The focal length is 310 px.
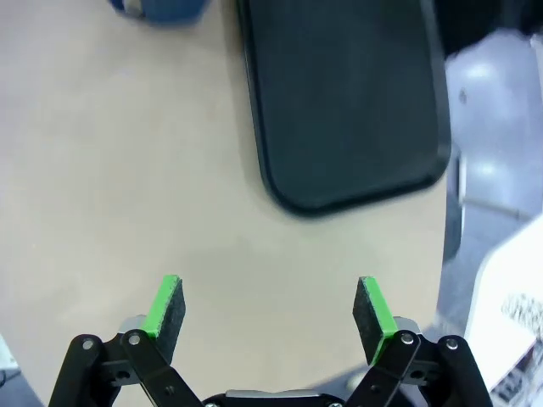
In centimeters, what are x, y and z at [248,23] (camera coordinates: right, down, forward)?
(-2.2, -17.3, 24.8)

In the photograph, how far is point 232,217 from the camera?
0.964 ft

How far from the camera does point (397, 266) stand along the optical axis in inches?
15.16

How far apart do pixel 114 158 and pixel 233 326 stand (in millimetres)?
214

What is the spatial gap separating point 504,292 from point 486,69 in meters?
1.693

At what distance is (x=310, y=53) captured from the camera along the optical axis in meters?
0.280

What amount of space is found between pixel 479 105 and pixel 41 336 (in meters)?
2.147

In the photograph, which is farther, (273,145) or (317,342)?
(317,342)

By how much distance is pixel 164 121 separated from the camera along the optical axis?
25.3 cm

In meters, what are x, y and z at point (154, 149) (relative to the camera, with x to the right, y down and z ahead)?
(-0.104, -0.053, 0.256)

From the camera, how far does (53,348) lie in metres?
0.254

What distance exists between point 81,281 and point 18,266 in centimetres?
7.5

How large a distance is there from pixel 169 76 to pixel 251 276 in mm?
212

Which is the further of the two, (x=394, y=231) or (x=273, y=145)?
(x=394, y=231)

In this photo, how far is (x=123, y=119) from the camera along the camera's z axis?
24.0 cm

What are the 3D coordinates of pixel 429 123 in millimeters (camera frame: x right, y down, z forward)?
(204, -112, 351)

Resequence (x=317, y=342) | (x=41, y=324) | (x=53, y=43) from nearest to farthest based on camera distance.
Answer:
(x=53, y=43), (x=41, y=324), (x=317, y=342)

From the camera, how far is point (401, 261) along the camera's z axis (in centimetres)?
38.6

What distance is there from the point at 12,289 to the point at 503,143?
244.2 cm

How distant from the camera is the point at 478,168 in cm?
160.9

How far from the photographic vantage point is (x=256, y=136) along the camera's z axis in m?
0.270

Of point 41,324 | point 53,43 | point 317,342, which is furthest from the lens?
point 317,342

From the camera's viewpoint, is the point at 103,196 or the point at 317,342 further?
the point at 317,342
